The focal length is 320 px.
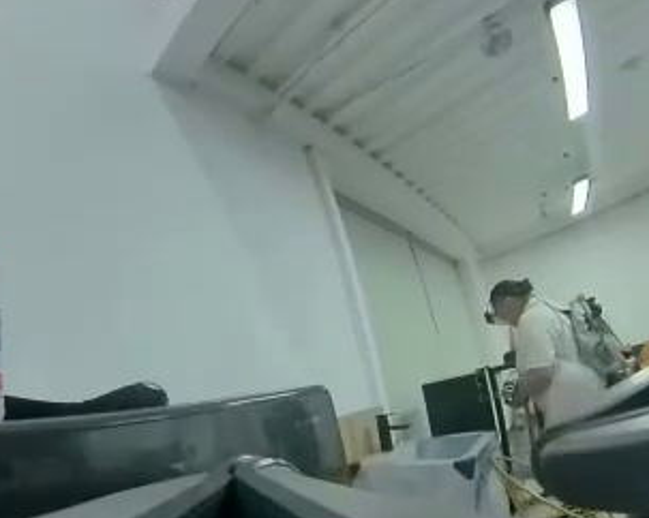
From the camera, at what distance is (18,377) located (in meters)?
0.509

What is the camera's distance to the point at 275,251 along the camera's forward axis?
4.910 ft

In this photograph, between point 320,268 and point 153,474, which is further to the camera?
point 320,268

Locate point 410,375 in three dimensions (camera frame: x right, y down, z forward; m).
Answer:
(0.704, 0.896, 2.521)

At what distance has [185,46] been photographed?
1303 mm

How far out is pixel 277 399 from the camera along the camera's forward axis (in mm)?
183

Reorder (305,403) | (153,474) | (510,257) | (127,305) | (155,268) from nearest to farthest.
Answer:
(153,474)
(305,403)
(127,305)
(155,268)
(510,257)

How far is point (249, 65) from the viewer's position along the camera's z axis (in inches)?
70.85

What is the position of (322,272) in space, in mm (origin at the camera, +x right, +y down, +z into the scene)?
(-9, 73, 1736)

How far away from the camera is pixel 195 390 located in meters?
0.896

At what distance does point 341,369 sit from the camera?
5.060 ft

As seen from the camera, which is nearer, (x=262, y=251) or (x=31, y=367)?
(x=31, y=367)

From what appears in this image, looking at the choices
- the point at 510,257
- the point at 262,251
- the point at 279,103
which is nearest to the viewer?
the point at 262,251

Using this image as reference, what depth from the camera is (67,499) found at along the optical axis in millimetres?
69

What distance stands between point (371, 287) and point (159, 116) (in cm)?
185.5

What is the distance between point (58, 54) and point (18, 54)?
0.178 meters

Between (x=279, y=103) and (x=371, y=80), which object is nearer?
(x=279, y=103)

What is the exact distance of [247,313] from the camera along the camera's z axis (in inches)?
47.36

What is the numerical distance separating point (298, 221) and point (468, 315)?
3.745 metres

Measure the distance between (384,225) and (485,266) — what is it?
9.006 ft

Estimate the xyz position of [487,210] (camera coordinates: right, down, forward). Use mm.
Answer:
(2212, -670, 4468)

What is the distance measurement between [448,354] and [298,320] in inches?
101.81

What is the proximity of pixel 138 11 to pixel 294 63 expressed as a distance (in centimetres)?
98.4
